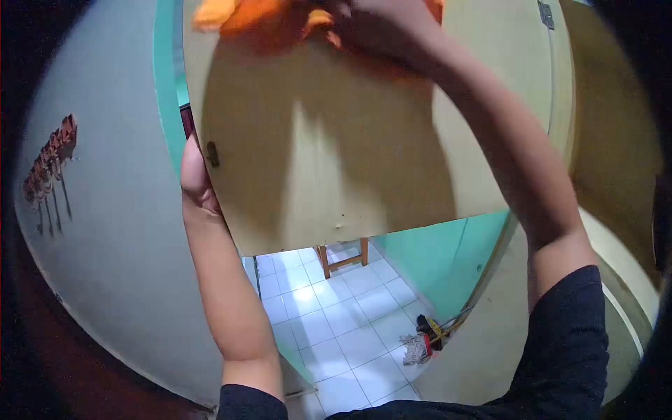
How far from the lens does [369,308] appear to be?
5.523ft

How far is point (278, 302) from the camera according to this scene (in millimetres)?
1865

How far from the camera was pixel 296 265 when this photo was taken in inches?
88.91

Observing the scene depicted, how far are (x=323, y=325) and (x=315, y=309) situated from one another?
0.569 feet

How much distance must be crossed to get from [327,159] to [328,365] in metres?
1.556

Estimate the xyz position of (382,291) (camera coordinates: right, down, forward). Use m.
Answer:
(0.360, 0.604, 1.804)

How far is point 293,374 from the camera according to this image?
31.42 inches

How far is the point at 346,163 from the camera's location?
0.709ft

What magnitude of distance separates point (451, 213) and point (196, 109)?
0.344 metres

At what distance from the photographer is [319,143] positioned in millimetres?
199

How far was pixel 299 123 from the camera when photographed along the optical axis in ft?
0.604

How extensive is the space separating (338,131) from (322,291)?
189.8 centimetres

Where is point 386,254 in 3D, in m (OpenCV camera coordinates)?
(0.451, 0.324, 2.113)

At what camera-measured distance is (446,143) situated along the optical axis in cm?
22.6

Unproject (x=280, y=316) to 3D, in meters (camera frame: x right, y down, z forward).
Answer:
(-0.532, 0.823, 1.696)

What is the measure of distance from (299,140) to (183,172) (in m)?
0.131

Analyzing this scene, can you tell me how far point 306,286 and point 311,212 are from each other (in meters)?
1.892

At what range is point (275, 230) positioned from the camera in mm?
248
